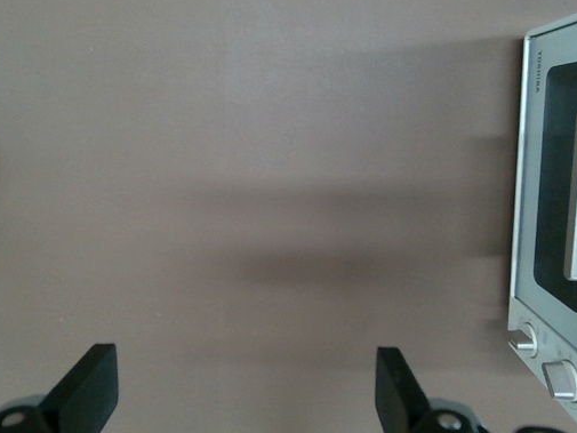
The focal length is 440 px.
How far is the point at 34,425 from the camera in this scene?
0.096 metres

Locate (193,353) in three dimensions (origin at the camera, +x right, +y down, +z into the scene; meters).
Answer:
(-0.126, 0.181, 0.588)

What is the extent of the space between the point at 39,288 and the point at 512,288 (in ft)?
1.941

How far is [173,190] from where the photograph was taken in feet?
1.767

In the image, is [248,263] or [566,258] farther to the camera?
[248,263]

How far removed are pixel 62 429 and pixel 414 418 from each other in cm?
8.4

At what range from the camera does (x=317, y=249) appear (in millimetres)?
552

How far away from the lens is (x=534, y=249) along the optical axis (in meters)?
0.478

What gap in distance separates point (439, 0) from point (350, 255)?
31.3 centimetres

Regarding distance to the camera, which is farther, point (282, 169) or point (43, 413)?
point (282, 169)

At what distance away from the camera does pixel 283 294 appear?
0.567 metres

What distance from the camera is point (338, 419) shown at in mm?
607

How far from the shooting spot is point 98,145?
528mm

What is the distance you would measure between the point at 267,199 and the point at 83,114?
0.244 meters

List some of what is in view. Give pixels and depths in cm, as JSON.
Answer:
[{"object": "door", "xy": [551, 264], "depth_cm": 44.1}]

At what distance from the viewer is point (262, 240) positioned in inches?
21.69

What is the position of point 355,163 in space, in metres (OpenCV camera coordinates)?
(0.080, -0.063, 0.526)

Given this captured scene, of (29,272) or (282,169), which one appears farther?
(29,272)
